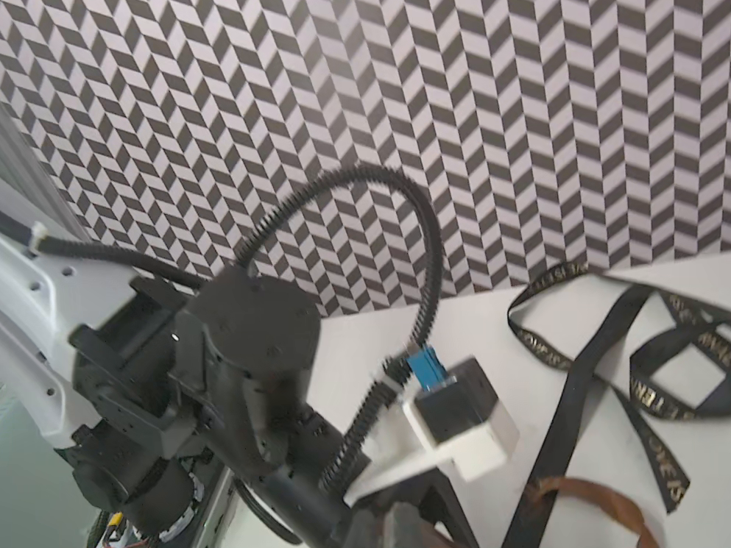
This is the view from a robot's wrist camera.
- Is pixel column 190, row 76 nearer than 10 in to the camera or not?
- no
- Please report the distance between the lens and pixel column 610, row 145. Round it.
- 51 cm
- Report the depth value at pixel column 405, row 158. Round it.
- 55 cm
